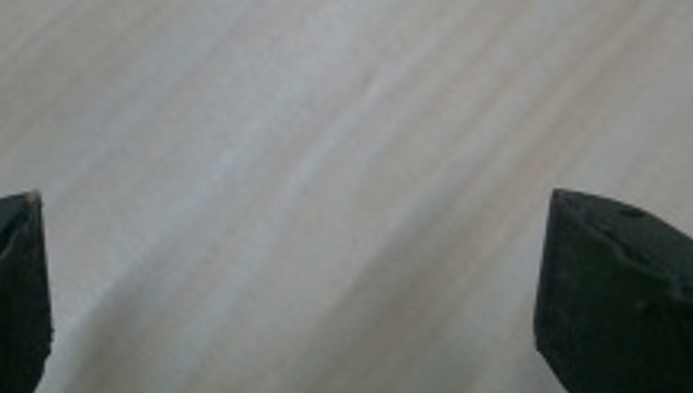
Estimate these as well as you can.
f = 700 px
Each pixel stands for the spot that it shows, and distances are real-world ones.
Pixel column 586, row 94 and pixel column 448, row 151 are 31 mm apart.
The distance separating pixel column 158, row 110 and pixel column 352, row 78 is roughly 38 mm.
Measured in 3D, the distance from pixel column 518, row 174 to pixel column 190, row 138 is 62 mm.
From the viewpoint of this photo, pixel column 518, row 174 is 135 mm away.
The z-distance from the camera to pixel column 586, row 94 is 143 mm.
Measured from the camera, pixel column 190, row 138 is 128 mm away.
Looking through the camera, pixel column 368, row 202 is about 128 mm away.
